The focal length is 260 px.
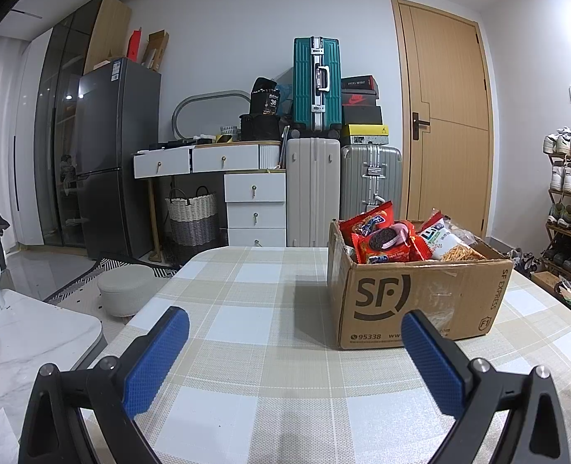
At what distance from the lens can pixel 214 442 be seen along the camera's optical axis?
14.7cm

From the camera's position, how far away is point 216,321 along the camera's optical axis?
0.326m

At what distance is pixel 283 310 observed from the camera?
35.4 centimetres

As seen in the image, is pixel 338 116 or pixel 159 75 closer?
pixel 338 116

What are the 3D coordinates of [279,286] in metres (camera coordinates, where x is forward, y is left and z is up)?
(0.430, 0.011, -0.093)

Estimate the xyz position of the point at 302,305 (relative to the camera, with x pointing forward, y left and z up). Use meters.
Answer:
(0.368, -0.024, -0.109)

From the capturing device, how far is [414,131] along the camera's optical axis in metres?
1.990

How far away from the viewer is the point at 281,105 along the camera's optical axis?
1548mm

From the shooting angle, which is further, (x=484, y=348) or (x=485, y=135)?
(x=485, y=135)

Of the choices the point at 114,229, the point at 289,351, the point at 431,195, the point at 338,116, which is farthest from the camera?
the point at 431,195

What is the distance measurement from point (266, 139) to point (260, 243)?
0.686m

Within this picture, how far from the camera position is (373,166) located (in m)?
1.480

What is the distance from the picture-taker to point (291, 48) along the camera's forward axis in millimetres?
1748

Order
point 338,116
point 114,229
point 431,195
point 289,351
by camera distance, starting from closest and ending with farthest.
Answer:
point 289,351, point 338,116, point 114,229, point 431,195

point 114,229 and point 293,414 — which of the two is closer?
point 293,414

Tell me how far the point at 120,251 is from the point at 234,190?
1120 millimetres

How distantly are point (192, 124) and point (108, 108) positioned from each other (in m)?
0.780

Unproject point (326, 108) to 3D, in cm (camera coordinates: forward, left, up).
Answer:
(143.2, -24.5, 76.9)

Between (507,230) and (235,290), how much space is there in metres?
2.999

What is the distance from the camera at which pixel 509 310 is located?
0.263 metres

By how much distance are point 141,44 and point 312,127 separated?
214.7 cm

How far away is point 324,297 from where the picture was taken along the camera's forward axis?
1.276 ft

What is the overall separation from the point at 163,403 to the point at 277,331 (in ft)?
0.551
